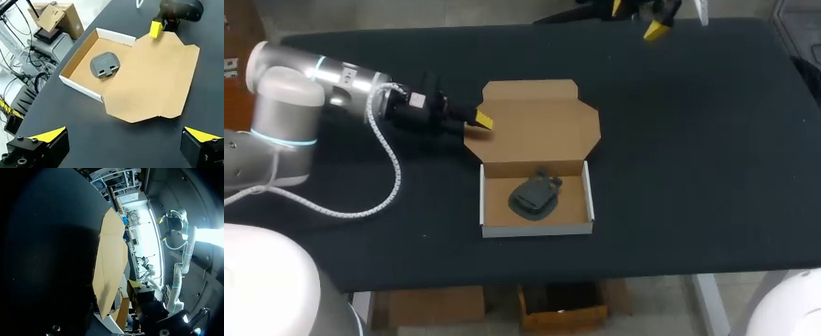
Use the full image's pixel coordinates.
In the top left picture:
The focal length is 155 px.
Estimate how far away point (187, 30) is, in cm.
48.1
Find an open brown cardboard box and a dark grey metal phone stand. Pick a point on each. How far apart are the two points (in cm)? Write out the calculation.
Open brown cardboard box: at (150, 78), depth ≈ 34.0 cm
Dark grey metal phone stand: at (104, 64), depth ≈ 41.8 cm
Gap in the image plane ≈ 11.9 cm
Depth gap = 41.8 - 34.0 = 7.8 cm
Straight-line distance = √(gap in the image plane² + depth gap²) = √(11.9² + 7.8²) = 14.2 cm
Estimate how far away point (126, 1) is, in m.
0.60
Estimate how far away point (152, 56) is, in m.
0.37
